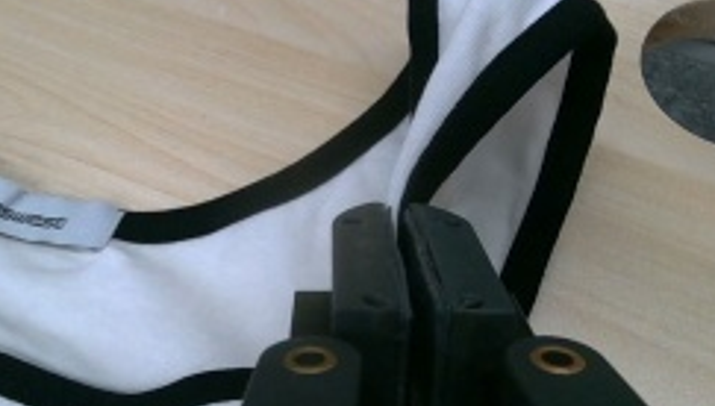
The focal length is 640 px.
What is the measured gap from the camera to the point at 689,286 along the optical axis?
152 millimetres

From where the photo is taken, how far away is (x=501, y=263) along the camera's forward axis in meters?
0.154

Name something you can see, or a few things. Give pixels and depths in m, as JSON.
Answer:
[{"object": "small white label", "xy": [22, 204], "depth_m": 0.172}]

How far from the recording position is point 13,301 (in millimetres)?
160

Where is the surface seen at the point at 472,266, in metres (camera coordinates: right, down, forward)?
(0.016, 0.009, 0.088)

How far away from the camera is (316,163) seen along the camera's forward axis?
0.562 ft

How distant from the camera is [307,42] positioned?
18.9 cm

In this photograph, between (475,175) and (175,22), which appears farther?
(175,22)

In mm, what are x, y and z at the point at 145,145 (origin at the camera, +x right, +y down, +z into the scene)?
(-60, -16, 178)

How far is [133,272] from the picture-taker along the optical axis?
0.161 metres

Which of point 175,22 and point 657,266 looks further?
point 175,22

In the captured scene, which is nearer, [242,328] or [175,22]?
[242,328]

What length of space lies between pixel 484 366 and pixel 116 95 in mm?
147

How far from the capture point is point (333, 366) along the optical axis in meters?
0.070

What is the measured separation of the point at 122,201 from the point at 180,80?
4.1 centimetres

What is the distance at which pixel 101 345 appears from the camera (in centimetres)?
15.4

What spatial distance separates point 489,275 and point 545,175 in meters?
0.083

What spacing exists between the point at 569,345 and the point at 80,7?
18.7 cm
